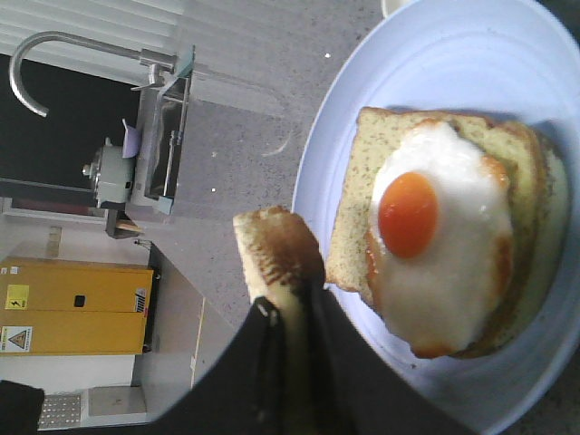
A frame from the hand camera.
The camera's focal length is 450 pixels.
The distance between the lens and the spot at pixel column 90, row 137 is 1855 mm.
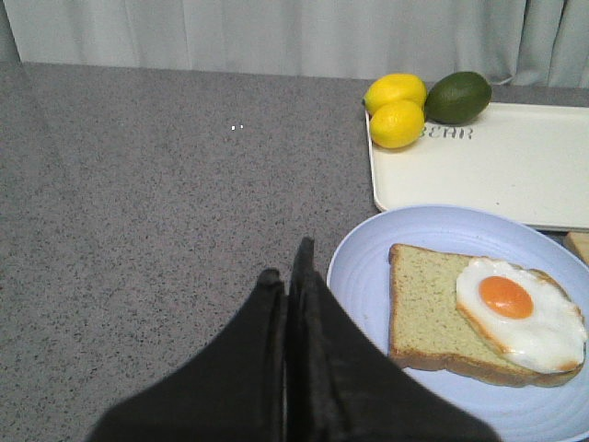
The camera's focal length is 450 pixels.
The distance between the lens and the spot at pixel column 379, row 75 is 747 mm.
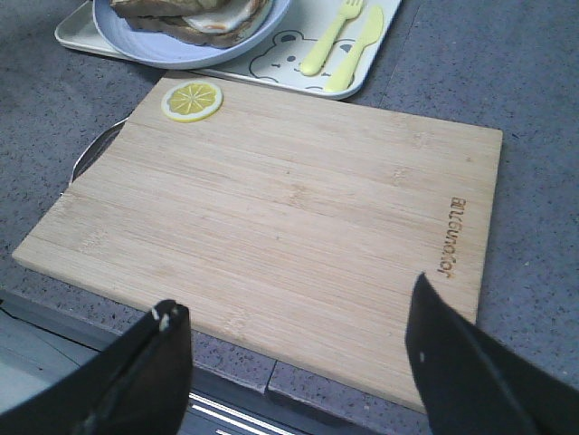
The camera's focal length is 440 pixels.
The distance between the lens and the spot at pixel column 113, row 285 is 319 mm.
